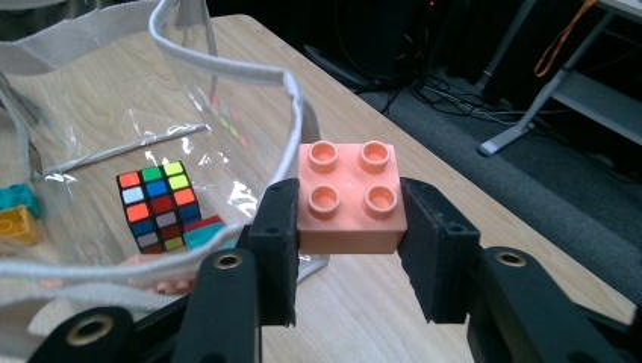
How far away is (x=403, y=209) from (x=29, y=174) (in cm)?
40.0

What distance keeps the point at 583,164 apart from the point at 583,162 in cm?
1.2

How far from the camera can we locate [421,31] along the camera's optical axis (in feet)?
5.773

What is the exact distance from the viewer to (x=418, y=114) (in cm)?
173.1

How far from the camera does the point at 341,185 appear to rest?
105mm

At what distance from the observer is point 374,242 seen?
0.317 ft

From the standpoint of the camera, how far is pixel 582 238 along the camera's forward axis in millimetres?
1322

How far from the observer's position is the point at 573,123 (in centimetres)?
174.0

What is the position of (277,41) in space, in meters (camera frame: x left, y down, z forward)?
(0.081, -0.265, 0.623)

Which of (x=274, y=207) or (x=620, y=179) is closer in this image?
(x=274, y=207)

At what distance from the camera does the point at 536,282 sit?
0.060 metres

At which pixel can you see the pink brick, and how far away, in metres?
(349, 198), 0.099 metres

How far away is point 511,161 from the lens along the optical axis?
1.590m

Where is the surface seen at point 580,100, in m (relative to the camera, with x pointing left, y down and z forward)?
(-1.221, -0.380, 1.535)

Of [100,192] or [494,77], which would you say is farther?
[494,77]

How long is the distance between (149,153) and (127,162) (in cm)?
2.5

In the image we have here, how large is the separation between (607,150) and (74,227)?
7.346 feet

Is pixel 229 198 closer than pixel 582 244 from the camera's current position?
Yes
